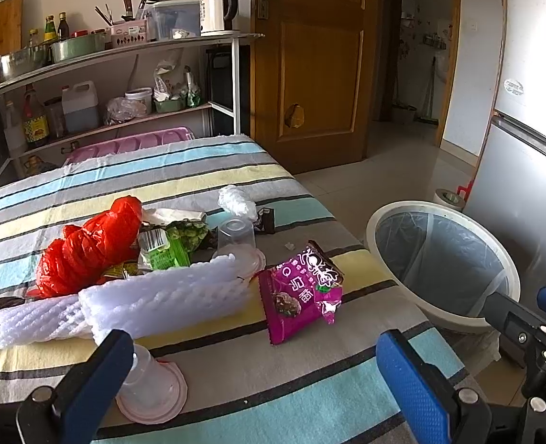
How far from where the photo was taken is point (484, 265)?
1.228 feet

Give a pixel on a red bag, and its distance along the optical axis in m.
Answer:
(90,248), 0.187 m

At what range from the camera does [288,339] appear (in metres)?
0.189

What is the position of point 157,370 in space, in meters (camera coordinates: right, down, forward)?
(-0.070, 0.090, 0.152)

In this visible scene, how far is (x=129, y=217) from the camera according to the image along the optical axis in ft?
0.649

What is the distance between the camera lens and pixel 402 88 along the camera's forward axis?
2.833 meters

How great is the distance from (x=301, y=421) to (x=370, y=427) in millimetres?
42

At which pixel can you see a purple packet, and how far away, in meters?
(300, 291), 0.194 meters

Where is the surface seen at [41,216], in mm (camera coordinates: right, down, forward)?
(-304, -15, 302)

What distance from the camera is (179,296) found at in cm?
15.9

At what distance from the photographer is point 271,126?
1336 millimetres

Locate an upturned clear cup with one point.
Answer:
(237, 231)

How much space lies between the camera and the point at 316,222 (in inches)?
12.06

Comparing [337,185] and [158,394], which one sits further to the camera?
[337,185]

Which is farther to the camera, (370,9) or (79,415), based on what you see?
(370,9)

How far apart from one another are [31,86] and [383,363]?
1.392 m

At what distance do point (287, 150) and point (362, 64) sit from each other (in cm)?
66.0

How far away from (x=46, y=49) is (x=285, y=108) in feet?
3.572

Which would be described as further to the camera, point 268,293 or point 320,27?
point 320,27

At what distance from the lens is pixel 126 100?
3.522 ft
